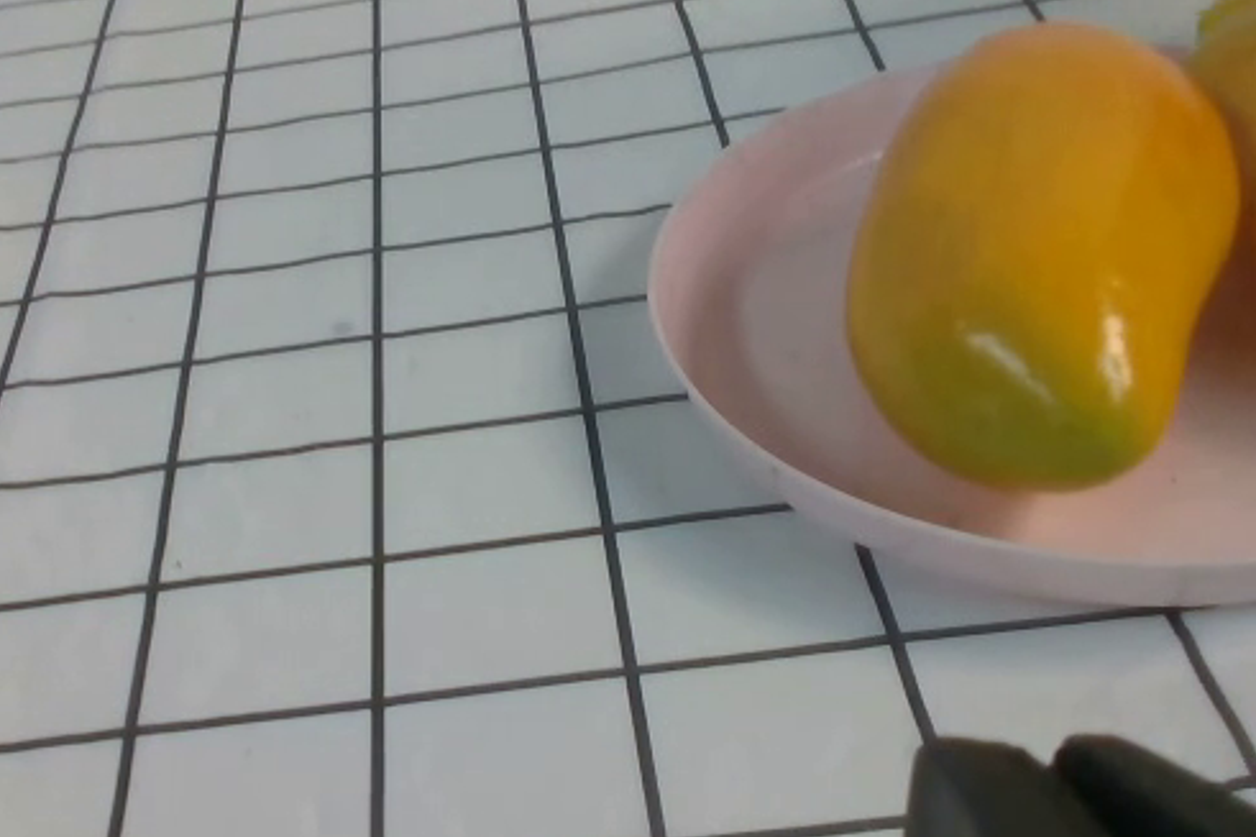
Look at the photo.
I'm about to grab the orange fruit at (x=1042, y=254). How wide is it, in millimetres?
about 61 millimetres
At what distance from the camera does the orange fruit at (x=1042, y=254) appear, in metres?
about 0.262 metres
